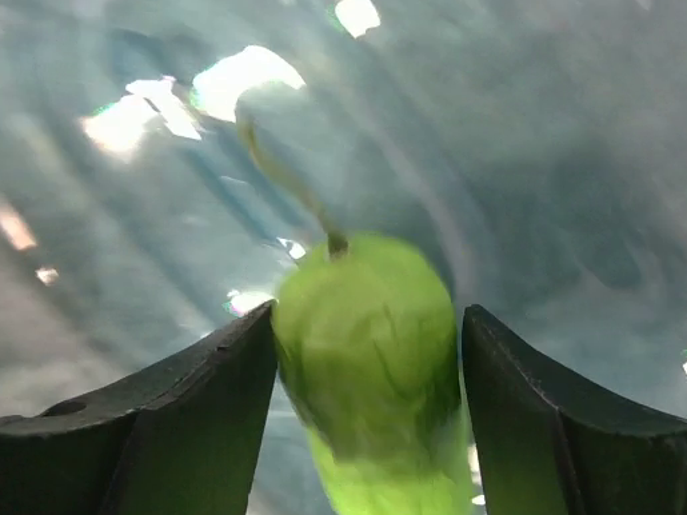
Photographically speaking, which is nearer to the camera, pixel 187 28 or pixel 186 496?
pixel 186 496

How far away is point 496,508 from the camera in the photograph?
0.101 m

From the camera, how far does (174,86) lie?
163 mm

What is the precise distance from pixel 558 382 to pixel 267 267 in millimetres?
111

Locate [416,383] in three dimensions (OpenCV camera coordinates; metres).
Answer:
(0.018, 0.031, 0.127)

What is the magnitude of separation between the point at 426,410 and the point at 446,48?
0.319 feet

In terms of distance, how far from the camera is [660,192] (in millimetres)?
142

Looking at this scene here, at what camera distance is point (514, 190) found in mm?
151

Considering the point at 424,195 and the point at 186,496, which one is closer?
the point at 186,496

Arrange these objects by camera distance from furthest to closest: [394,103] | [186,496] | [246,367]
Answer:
[394,103]
[246,367]
[186,496]

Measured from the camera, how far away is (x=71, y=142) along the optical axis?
0.177 meters

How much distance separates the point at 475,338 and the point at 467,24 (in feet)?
0.276

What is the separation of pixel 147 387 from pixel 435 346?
0.067 metres

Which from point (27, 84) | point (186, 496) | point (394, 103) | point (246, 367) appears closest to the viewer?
point (186, 496)

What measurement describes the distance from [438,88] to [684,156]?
0.072m

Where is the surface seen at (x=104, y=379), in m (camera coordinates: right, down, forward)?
(-0.092, 0.047, 0.210)

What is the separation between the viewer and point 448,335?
0.432 feet

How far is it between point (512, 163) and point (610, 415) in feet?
0.307

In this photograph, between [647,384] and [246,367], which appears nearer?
[246,367]

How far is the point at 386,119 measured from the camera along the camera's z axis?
5.99 inches

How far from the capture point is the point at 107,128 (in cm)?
17.3

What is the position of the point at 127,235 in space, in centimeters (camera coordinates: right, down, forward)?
(-7.4, -0.8, 18.5)

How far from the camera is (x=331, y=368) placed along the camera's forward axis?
4.97 inches
